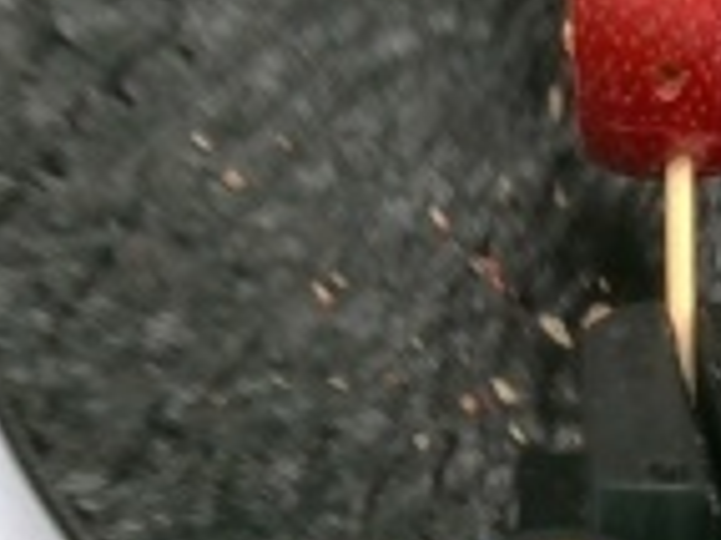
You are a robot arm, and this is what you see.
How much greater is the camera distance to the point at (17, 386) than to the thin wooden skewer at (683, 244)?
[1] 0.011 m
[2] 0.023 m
2
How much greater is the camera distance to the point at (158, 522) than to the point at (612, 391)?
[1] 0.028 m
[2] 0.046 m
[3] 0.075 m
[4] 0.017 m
1
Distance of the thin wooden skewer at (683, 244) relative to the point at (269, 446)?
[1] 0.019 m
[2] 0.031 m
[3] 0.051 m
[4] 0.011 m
3
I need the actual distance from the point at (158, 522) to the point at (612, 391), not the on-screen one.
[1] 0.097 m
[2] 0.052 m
2
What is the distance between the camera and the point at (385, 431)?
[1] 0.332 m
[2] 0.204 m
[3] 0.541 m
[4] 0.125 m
4
